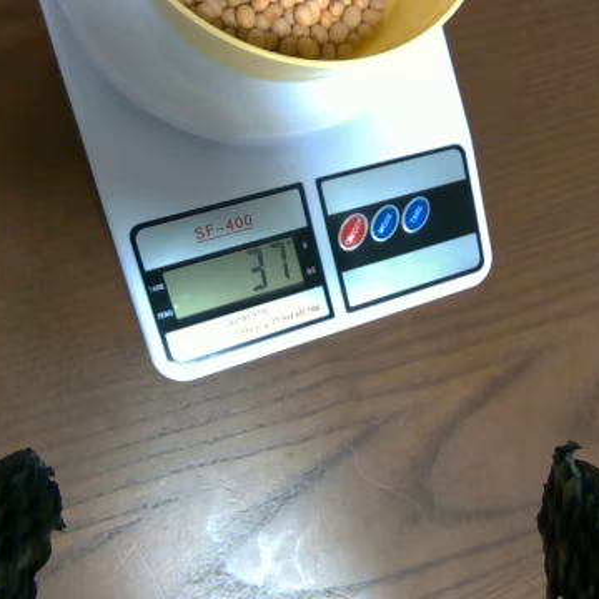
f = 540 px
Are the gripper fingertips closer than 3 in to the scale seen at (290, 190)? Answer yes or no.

No.

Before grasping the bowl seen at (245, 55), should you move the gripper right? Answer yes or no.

No.

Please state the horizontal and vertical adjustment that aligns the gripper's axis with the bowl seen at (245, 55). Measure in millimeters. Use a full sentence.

In the gripper frame, pointing the fingers straight at the bowl seen at (245, 55) calls for a shift of 15 mm left and 67 mm up.

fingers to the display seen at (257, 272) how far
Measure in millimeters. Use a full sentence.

The separation between the fingertips and the display seen at (257, 272) measures 124 mm.

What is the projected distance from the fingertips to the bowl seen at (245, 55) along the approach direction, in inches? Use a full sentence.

The fingertips would come level with the bowl seen at (245, 55) after a forward move of 3.5 in.

